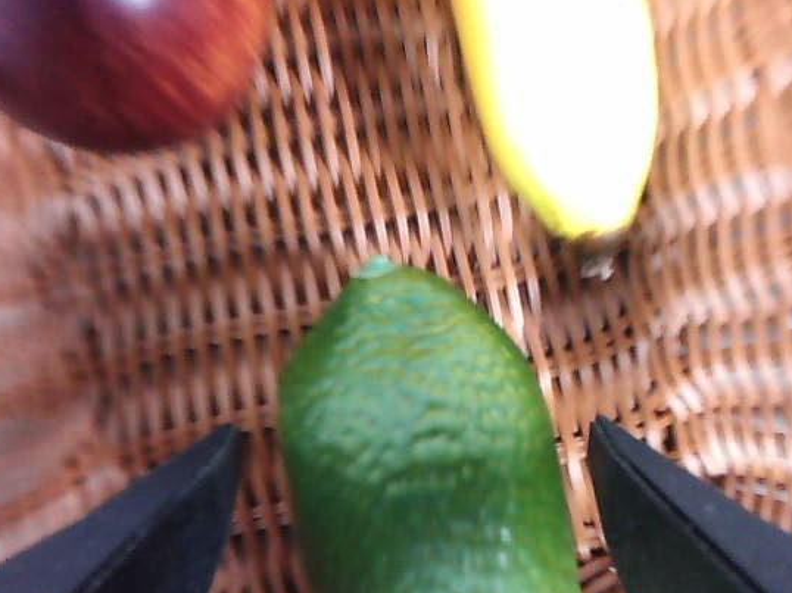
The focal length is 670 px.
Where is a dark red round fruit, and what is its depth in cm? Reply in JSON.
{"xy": [99, 28], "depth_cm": 10.9}
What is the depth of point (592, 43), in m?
0.131
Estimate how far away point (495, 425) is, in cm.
10.9
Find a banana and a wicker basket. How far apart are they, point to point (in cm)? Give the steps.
Banana: at (554, 58), depth ~ 13.2 cm
Wicker basket: at (760, 295), depth ~ 13.7 cm
Difference across the image ~ 6.4 cm
Depth difference = 13.7 - 13.2 = 0.5 cm
Total distance = sqrt(difference across the image**2 + depth difference**2) = sqrt(6.4**2 + 0.5**2) = 6.4 cm
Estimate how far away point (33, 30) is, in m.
0.107
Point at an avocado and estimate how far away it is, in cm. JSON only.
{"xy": [421, 471], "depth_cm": 10.3}
